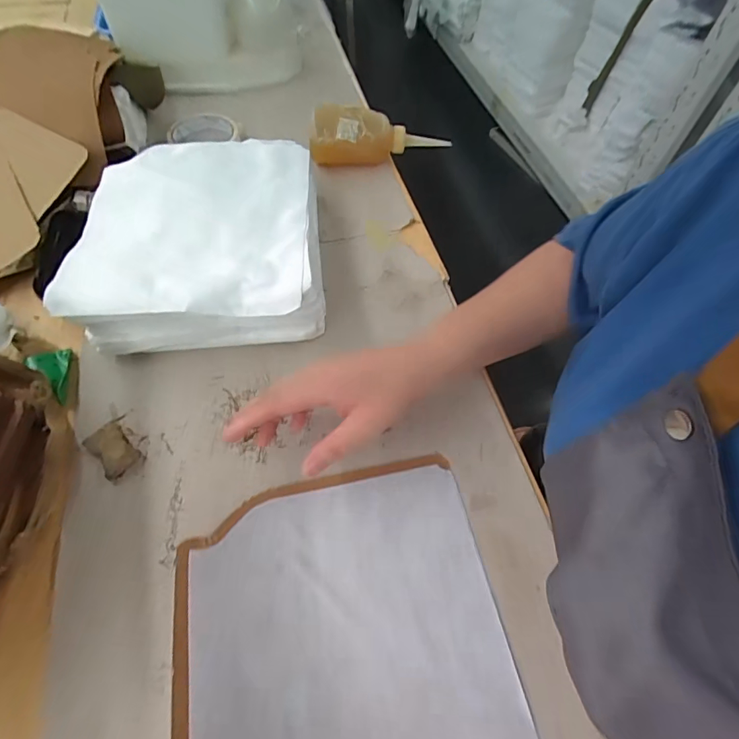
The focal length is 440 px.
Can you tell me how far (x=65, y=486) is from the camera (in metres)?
0.347

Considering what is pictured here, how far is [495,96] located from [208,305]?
2418mm

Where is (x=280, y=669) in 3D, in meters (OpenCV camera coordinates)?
(-0.055, 0.187, 0.275)

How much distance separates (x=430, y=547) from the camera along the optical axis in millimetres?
337

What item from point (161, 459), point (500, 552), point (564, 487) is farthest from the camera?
point (161, 459)

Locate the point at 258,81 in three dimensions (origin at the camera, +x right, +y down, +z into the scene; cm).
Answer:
(-16.6, -43.3, 66.5)

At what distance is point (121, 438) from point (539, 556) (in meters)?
0.351

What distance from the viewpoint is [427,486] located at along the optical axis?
14.26 inches

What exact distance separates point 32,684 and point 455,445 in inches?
13.36

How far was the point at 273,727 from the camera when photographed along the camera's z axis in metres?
0.255

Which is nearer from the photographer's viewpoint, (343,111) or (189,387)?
(189,387)

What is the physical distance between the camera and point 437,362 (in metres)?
0.358

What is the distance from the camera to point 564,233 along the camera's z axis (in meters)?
0.407

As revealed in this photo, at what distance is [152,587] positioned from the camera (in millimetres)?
321

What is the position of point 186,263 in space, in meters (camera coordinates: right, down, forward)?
(-0.163, -0.094, 0.393)

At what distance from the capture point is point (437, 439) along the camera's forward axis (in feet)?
1.244

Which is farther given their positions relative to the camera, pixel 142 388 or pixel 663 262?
pixel 142 388

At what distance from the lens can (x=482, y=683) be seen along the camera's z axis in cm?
28.9

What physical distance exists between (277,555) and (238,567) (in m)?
0.028

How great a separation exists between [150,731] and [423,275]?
1.426 ft

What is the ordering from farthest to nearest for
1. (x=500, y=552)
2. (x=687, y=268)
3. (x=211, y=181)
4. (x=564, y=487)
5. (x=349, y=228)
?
(x=349, y=228) → (x=211, y=181) → (x=500, y=552) → (x=564, y=487) → (x=687, y=268)

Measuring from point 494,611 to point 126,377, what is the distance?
14.35 inches

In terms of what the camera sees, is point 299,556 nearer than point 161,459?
Yes
